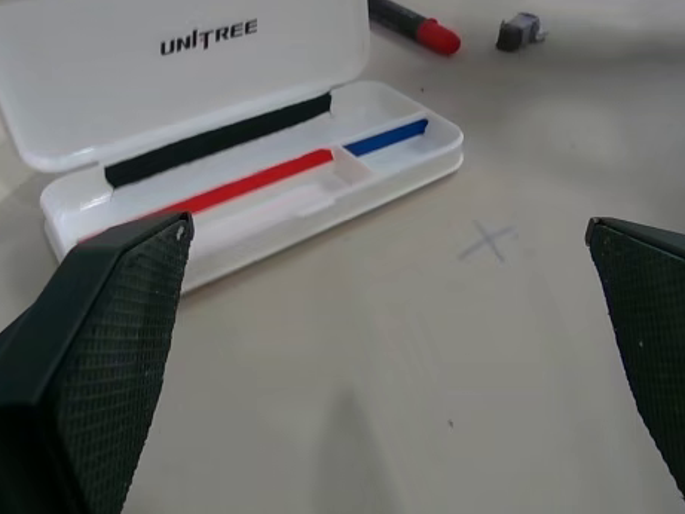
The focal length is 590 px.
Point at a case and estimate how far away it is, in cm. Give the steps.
Location: (214, 51)
Endpoints: (25, 158), (367, 22)
Span in pixels = √((367 - 25)² + (158 - 22)²) = 368 px
Actual span ≈ 17.6 cm
Distance = focal length × actual span / span in pixels = 590 × 17.6 / 368 = 28.2 cm
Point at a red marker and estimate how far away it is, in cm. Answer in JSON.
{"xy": [393, 17], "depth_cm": 43.3}
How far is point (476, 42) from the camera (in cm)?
42.5
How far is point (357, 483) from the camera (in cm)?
16.8
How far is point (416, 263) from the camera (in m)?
0.238
